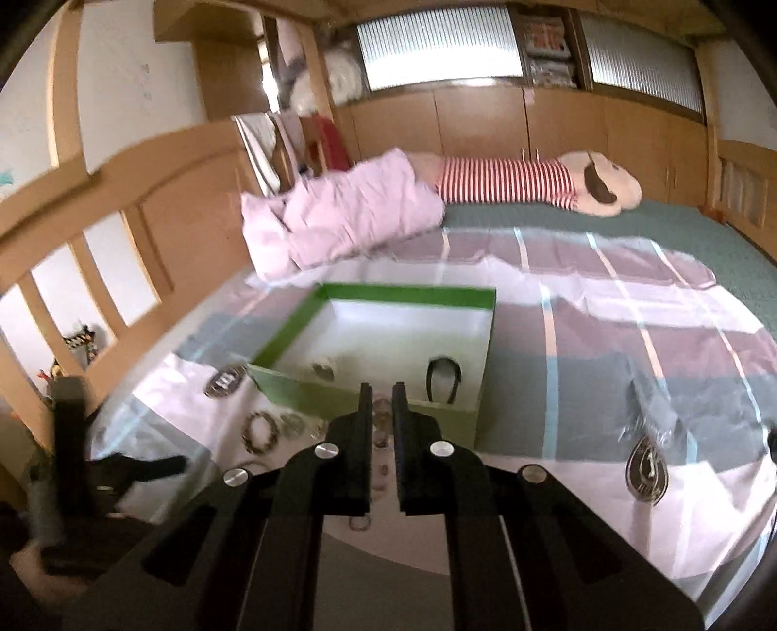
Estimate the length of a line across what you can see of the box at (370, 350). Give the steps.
Real size ≈ 28.5 cm
Edges: (275, 336), (484, 368)
Size in the image = √((484 - 275)² + (368 - 336)²) = 211 px
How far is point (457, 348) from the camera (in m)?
0.404
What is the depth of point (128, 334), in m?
0.448
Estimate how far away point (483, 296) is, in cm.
39.5
